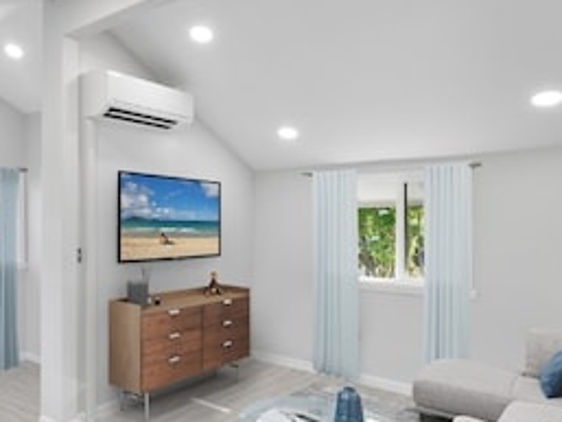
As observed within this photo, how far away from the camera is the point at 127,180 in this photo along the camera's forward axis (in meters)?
3.98

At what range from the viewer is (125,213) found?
13.0ft

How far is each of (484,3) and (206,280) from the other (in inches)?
120

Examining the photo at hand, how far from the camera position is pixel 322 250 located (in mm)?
5296

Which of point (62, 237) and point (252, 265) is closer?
point (62, 237)

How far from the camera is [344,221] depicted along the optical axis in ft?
17.2

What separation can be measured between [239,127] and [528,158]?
85.7 inches

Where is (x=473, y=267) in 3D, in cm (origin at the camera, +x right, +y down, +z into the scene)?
(138, 45, 492)

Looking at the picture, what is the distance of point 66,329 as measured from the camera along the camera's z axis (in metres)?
3.31

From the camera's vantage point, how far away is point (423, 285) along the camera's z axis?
5123 millimetres

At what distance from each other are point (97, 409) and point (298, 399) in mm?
1426

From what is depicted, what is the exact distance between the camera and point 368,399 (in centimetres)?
478

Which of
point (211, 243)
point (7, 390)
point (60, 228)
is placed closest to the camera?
point (60, 228)

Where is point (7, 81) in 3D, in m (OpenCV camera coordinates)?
(-2.45, -1.18, 4.42)

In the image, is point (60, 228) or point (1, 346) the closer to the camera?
point (60, 228)

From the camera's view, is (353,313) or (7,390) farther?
(353,313)

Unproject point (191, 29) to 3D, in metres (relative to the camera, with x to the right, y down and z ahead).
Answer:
(-0.67, -1.29, 3.85)

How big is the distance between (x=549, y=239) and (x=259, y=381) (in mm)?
2467

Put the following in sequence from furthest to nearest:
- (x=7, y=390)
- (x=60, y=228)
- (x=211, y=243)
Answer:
(x=211, y=243)
(x=7, y=390)
(x=60, y=228)

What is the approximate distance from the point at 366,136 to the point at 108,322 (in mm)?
2549

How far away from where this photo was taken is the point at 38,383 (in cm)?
440

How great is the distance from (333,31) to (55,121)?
1.88 metres

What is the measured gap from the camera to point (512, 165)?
4.85 meters
